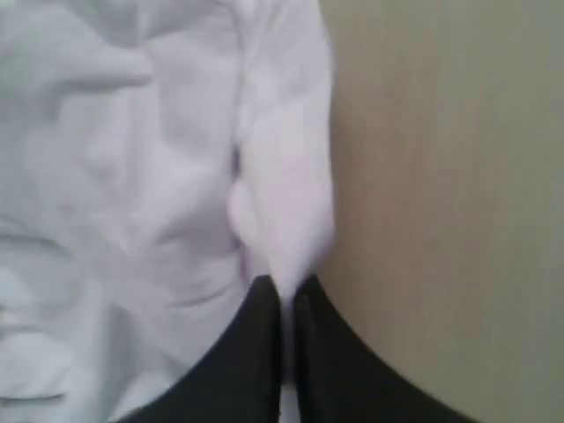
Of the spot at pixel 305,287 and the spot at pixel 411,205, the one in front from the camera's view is the spot at pixel 305,287.
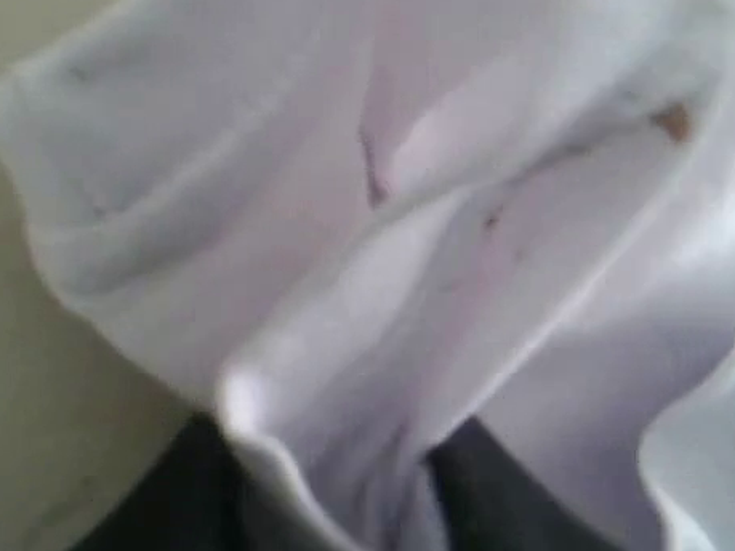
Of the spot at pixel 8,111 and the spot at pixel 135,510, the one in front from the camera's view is the spot at pixel 135,510.
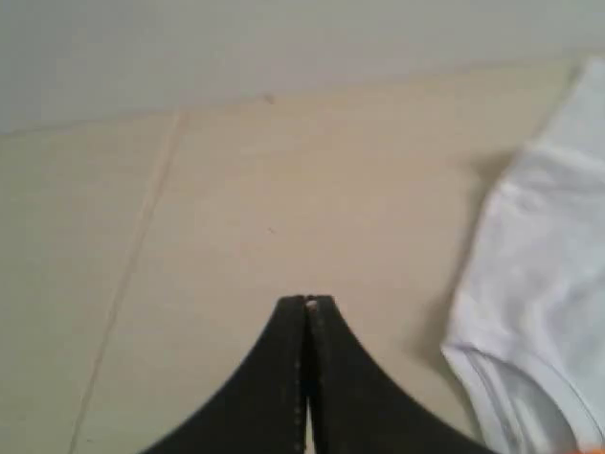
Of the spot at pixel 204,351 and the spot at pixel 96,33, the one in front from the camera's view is the spot at pixel 204,351.
